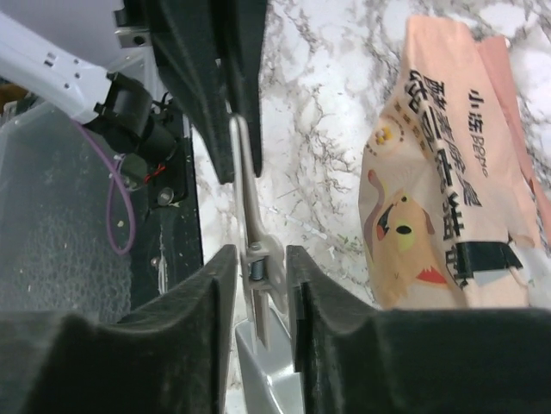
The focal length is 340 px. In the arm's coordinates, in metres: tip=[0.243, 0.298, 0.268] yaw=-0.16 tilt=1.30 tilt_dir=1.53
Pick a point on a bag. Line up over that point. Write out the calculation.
Bag: at (448, 213)
Spot straight below the gripper: (268, 254)
Gap right in the picture ≈ 0.088 m
Gap up in the picture ≈ 0.037 m
Picture right, in the arm's axes = (cos(yaw), sin(yaw)) = (cos(-0.16), sin(-0.16)) = (0.987, -0.159)
Picture up, in the arm's axes = (-sin(yaw), cos(yaw)) = (0.159, 0.987)
Move = gap right · picture right + gap up · picture up = 0.088 · (0.987, -0.159) + 0.037 · (0.159, 0.987) = (0.093, 0.023) m
New position = tip + move = (0.243, 0.298) + (0.093, 0.023) = (0.336, 0.321) m
Length of the move = √(0.093² + 0.023²) = 0.096 m
Lined up already (within 0.02 m)? 0.096 ≥ 0.02, so no
